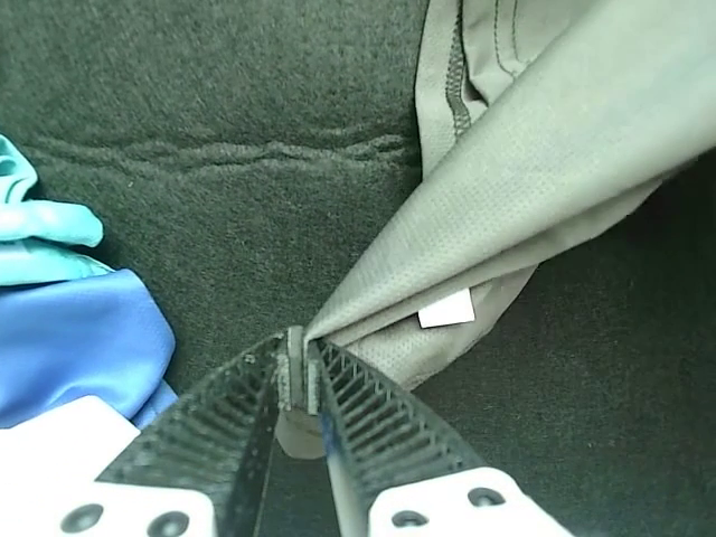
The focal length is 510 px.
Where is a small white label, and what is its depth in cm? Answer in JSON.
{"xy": [448, 309], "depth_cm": 15.3}
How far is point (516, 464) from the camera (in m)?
0.211
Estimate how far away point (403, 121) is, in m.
0.184
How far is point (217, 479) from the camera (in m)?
0.081
